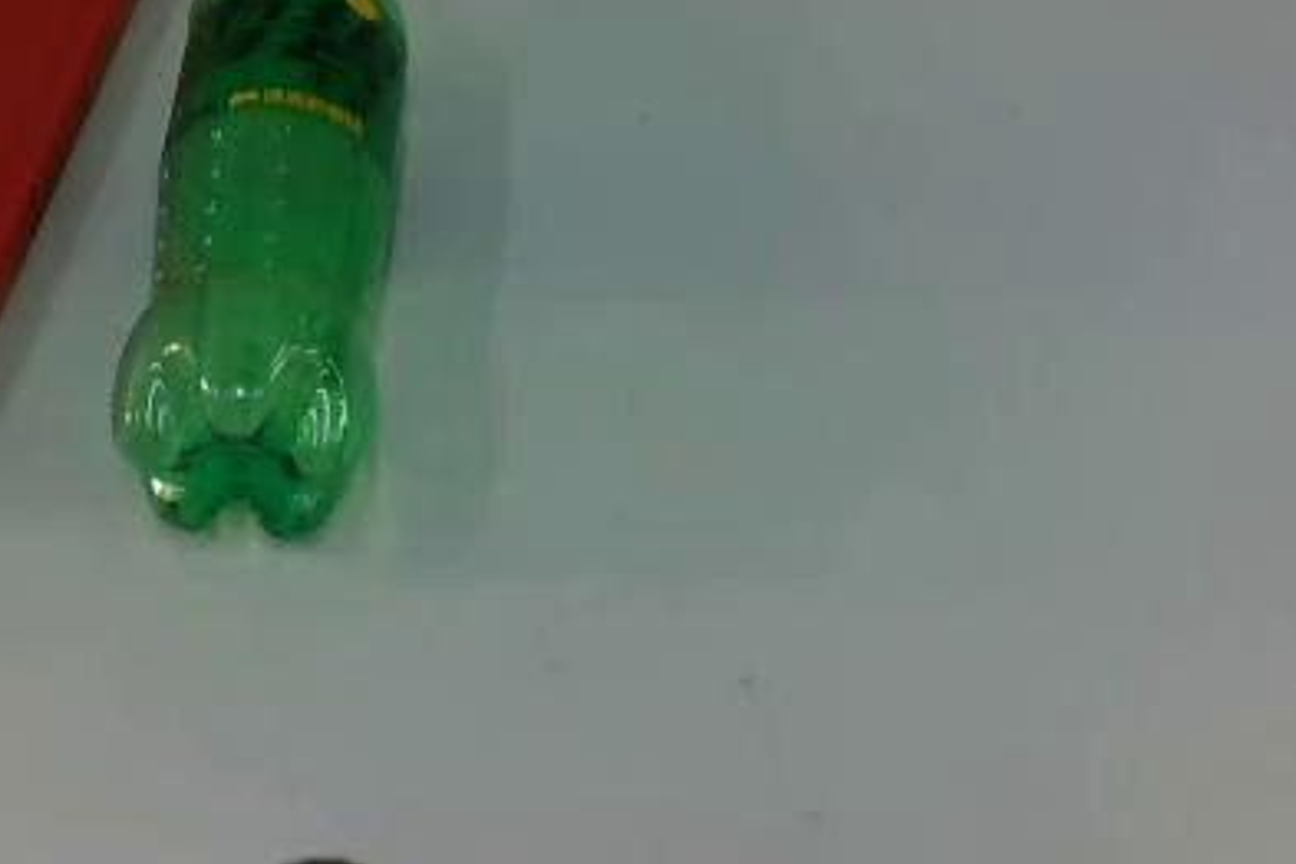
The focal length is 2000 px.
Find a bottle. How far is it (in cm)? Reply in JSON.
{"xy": [245, 380], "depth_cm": 46.2}
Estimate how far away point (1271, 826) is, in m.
0.437
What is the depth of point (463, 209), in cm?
56.5
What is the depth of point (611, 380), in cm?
52.2
